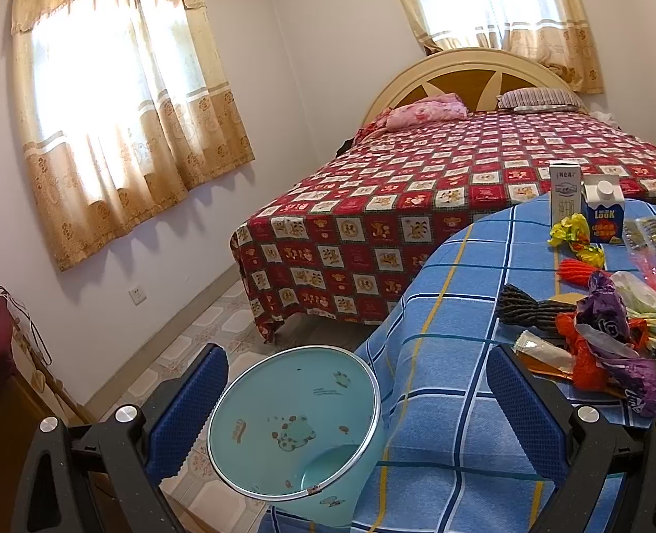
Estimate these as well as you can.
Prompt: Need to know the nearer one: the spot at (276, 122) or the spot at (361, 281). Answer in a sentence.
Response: Of the spot at (276, 122) and the spot at (361, 281), the lower depth value goes to the spot at (361, 281).

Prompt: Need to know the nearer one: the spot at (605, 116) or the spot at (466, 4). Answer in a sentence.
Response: Of the spot at (605, 116) and the spot at (466, 4), the lower depth value goes to the spot at (605, 116).

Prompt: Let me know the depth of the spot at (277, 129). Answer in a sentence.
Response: The estimated depth of the spot at (277, 129) from the camera is 2.55 m.

